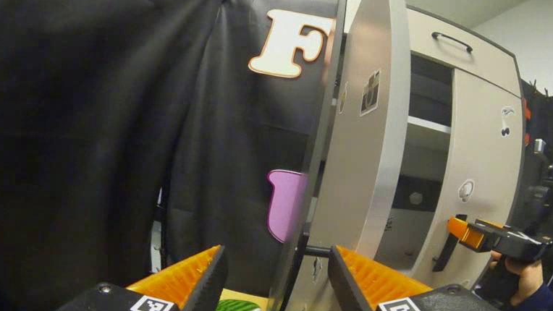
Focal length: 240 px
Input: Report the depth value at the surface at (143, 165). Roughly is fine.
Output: It's 49cm away.
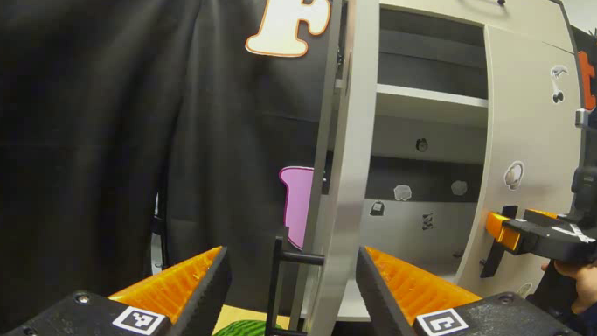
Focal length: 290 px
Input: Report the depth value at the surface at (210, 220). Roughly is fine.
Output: It's 71cm away.
